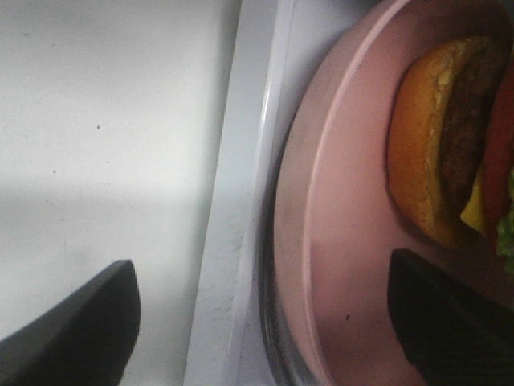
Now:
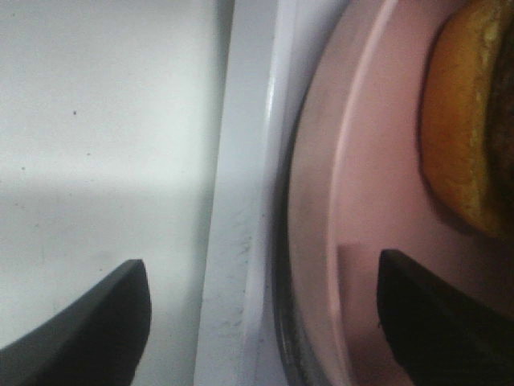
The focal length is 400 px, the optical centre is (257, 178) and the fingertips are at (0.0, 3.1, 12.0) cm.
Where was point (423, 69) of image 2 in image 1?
[390, 104]
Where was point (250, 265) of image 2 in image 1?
[241, 260]
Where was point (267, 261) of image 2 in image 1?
[255, 258]
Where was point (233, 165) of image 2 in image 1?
[229, 177]
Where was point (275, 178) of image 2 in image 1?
[265, 190]
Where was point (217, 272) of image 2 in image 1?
[211, 265]
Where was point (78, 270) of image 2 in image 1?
[94, 260]
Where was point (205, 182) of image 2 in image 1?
[204, 189]
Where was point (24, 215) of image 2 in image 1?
[52, 211]
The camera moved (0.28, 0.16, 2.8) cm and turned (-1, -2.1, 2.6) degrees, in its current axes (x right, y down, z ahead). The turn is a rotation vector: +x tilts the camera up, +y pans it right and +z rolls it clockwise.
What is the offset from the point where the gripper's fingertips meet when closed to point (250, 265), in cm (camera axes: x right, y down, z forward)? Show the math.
In image 1: (241, 260)
Lens distortion: small
With the camera's turn undone = (241, 260) rotated by (1, 2.1, -2.6) degrees = (259, 253)
Parallax in y = 253 - 265 = -12 px
Pixels from centre = 253 - 178 = 75 px
Depth = (focal length × move down - pixels from centre × move ahead) / parallax = (400 × 0.16 - 75 × 2.8) / (-12) = (64 - 210) / (-12) = -146 / (-12) = 12.2 cm
Right of the camera = (x - centre x) × depth / focal length = (250 - 257) × 12.2 / 400 = -0.2 cm
Down from the camera = (y - centre y) × depth / focal length = (265 - 178) × 12.2 / 400 = 2.7 cm
From the fingertips = (right, down, depth) - fingertips = (-0.2, 2.7, 12.2) - (0.0, 3.1, 12.0) = (-0.2, -0.4, 0.2) cm
Would closing now pinch that exact spot? yes
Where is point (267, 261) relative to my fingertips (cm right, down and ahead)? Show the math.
In image 1: (255, 258)
Lens distortion: small
With the camera's turn undone = (255, 258) rotated by (1, 2.1, -2.6) degrees = (273, 250)
Parallax in y = 250 - 261 = -11 px
Pixels from centre = 250 - 178 = 72 px
Depth = (focal length × move down - pixels from centre × move ahead) / parallax = (400 × 0.16 - 72 × 2.8) / (-11) = (64 - 201.6) / (-11) = -137.6 / (-11) = 12.5 cm
Right of the camera = (x - centre x) × depth / focal length = (267 - 257) × 12.5 / 400 = 0.3 cm
Down from the camera = (y - centre y) × depth / focal length = (261 - 178) × 12.5 / 400 = 2.6 cm
From the fingertips = (right, down, depth) - fingertips = (0.3, 2.6, 12.5) - (0.0, 3.1, 12.0) = (0.3, -0.5, 0.5) cm
Would closing now pinch that exact spot? maybe
